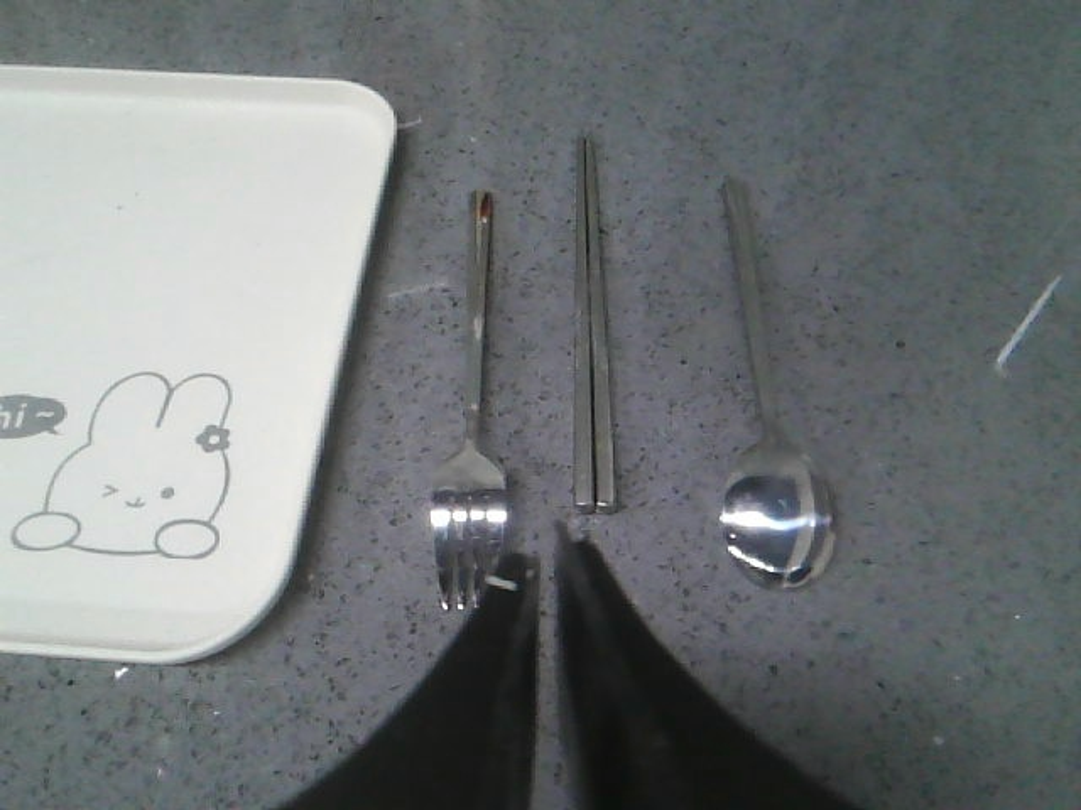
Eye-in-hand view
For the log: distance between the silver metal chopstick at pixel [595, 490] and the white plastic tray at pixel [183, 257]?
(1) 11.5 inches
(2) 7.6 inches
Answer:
2
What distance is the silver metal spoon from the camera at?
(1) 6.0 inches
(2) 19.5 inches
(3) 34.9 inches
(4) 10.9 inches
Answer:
4
